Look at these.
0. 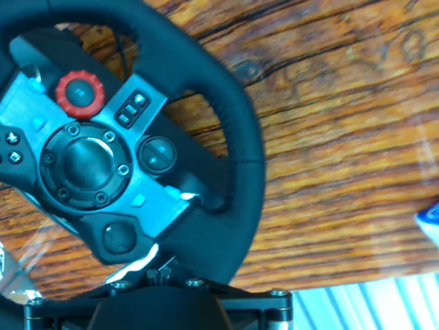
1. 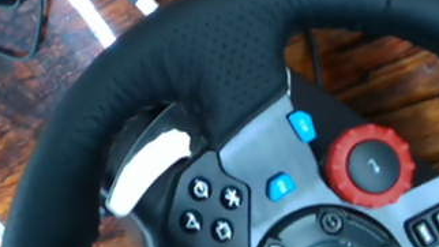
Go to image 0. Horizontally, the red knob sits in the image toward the left.
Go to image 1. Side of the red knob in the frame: right.
